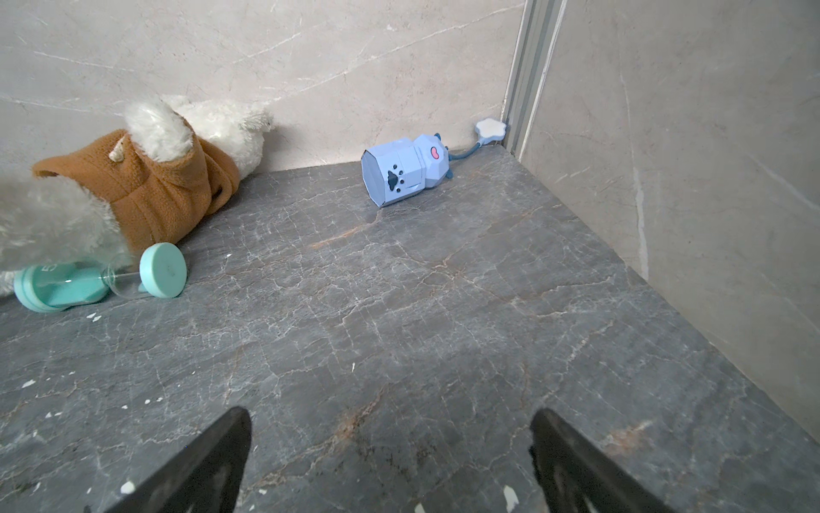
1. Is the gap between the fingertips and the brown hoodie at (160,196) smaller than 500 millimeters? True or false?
true
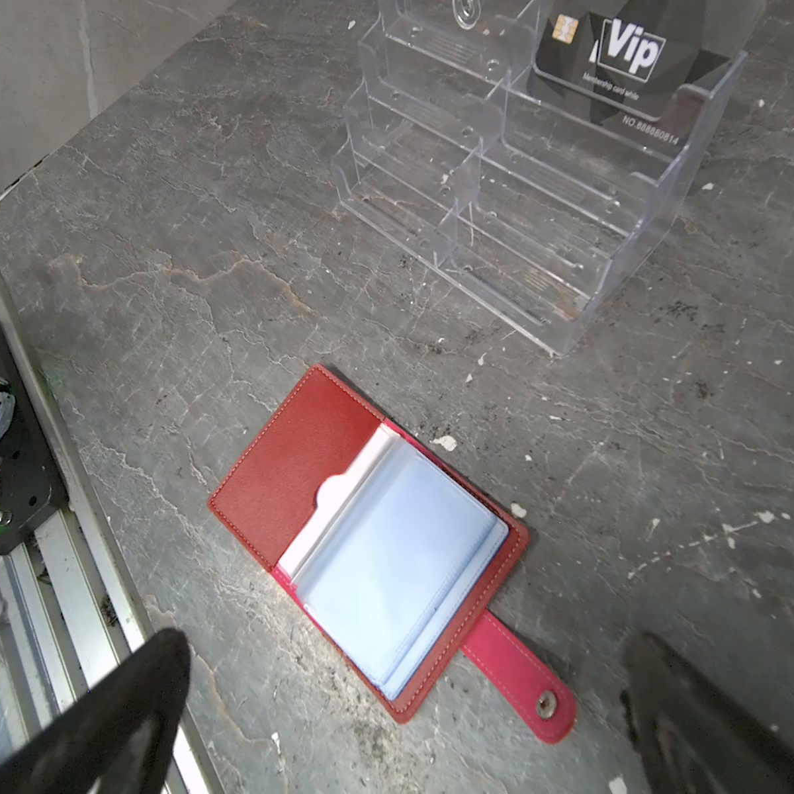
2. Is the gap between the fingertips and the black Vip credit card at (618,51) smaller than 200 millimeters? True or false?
false
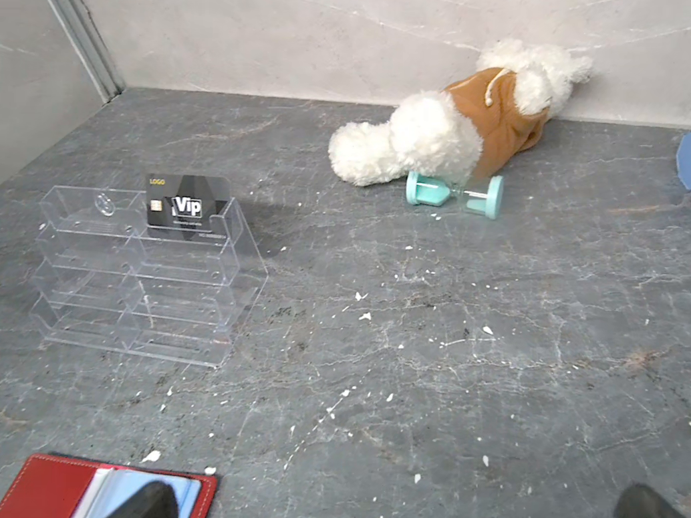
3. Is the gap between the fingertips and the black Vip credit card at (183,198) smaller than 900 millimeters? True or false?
true
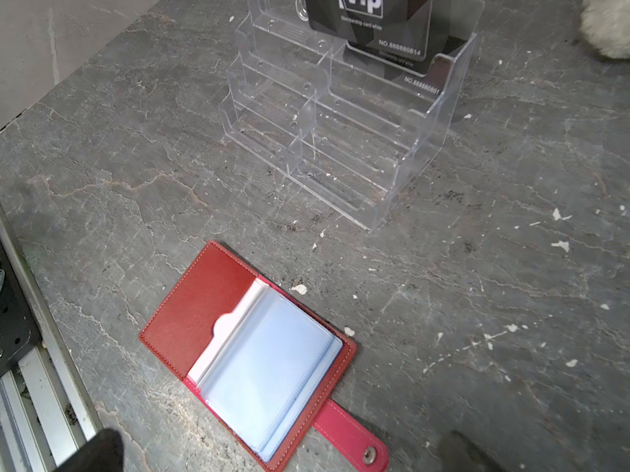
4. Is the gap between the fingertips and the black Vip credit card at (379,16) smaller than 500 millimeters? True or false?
true
